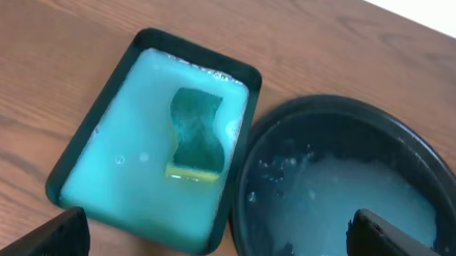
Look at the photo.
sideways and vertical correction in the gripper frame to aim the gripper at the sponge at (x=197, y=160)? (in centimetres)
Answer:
Left by 2.6 centimetres, down by 16.1 centimetres.
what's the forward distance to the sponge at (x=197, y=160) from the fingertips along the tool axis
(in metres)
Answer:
Approx. 0.262 metres.
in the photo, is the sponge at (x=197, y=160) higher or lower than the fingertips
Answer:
Higher.
